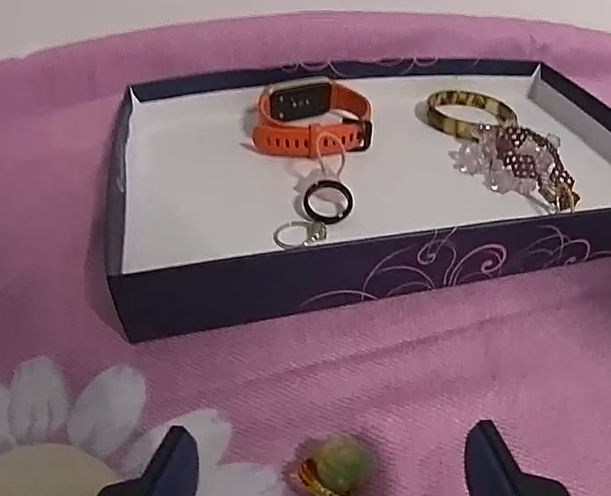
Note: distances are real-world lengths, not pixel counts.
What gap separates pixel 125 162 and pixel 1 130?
169 millimetres

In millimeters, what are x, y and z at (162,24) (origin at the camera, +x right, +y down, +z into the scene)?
(-111, -174, 375)

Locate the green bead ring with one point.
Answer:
[337,472]

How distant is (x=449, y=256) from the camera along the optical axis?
196 mm

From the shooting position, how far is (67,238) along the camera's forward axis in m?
0.233

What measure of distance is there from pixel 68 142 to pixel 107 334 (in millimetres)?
180

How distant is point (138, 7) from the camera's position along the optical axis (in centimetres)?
36.2

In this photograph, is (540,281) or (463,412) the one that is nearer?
(463,412)

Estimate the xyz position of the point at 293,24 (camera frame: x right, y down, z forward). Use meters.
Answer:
(-0.010, -0.174, 0.385)

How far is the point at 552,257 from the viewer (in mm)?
212

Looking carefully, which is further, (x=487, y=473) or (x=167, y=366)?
(x=167, y=366)

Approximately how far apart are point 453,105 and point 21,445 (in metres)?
0.326

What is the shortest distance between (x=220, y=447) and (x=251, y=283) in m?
0.057

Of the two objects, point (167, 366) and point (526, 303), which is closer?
point (167, 366)

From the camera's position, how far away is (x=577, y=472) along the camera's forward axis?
0.140 meters

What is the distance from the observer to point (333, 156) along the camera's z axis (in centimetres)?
28.6

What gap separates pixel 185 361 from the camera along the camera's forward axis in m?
0.178

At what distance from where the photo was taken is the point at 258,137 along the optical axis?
28.2 cm
